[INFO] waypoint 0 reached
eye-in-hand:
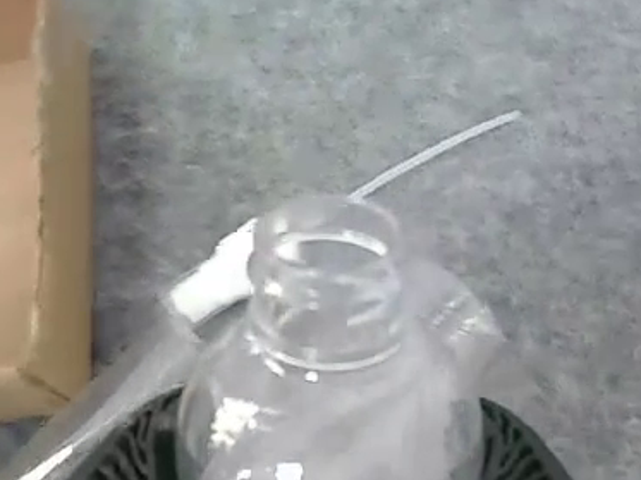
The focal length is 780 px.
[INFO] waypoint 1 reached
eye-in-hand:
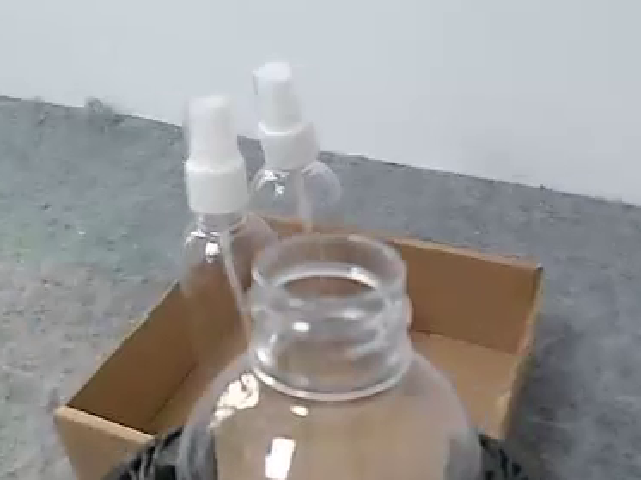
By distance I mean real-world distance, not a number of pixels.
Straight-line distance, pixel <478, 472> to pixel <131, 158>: 50.0 cm.
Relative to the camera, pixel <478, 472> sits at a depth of 10.7 cm.
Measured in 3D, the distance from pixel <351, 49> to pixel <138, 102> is 19.7 cm.
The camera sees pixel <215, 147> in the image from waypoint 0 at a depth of 29.2 cm.
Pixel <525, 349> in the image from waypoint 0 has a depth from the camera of 25.2 cm.
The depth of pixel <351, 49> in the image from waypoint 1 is 53.6 cm.
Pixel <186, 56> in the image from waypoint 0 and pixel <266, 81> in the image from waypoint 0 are 3.5 cm apart.
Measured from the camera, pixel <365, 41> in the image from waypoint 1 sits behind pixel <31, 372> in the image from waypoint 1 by 11.9 cm.
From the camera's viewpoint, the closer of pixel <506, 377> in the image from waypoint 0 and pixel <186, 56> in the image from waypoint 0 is pixel <506, 377> in the image from waypoint 0.
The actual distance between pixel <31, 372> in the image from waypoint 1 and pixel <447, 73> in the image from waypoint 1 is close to 31.7 cm.
